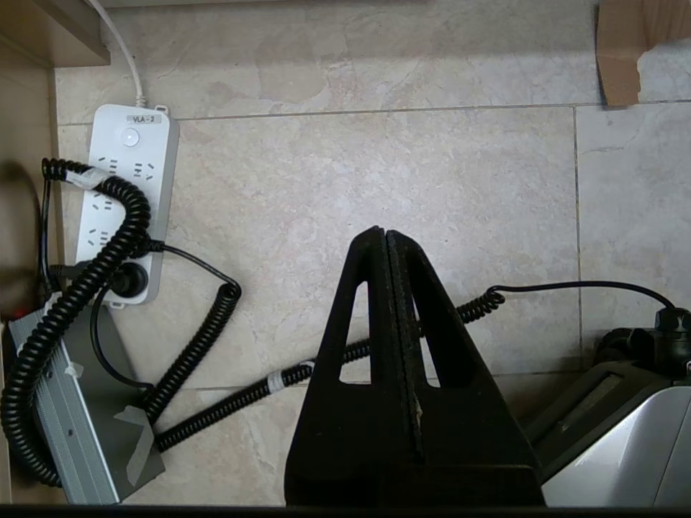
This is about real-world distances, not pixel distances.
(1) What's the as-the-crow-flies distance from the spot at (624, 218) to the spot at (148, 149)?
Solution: 23.0 inches
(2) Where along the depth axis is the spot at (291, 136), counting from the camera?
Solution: 22.8 inches
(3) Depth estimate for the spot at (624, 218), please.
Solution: 23.2 inches
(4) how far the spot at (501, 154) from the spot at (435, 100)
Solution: 4.1 inches
